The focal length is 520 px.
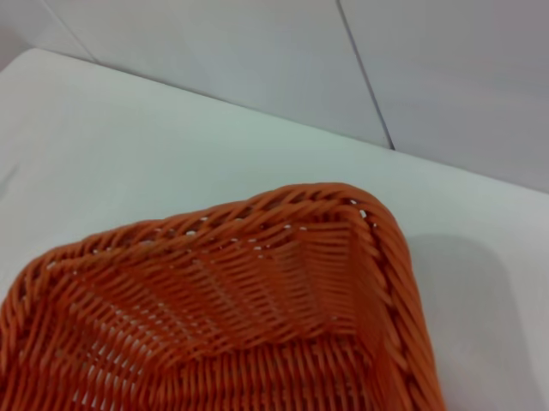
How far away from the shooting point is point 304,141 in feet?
1.239

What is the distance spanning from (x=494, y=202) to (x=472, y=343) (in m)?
0.084

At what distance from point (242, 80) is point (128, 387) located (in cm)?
22.5

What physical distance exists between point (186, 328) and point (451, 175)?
7.30 inches

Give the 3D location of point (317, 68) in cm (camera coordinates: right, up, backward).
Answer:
(2.2, 8.3, -31.1)

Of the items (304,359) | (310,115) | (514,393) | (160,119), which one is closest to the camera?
(514,393)

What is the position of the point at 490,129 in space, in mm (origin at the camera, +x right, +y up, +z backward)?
(107, 39, -266)

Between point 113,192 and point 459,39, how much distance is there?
306 mm

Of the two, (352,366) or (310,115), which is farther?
(310,115)

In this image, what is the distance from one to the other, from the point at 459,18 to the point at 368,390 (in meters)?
0.184

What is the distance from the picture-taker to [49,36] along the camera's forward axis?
59.4 cm

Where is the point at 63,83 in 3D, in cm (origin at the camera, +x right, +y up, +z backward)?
(-24.1, 13.7, -58.2)

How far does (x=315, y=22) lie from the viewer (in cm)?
27.4

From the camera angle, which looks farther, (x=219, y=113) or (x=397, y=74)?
(x=219, y=113)

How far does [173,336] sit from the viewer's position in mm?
317

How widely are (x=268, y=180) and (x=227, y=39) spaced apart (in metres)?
0.099

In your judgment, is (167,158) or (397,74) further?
(167,158)

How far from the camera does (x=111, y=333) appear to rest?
0.309 metres

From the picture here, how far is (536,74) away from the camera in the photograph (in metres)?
0.217

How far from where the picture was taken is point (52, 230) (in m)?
0.437

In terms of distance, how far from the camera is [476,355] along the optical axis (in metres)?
0.257

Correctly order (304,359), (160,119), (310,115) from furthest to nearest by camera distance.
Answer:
1. (160,119)
2. (310,115)
3. (304,359)

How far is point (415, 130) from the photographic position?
0.307m
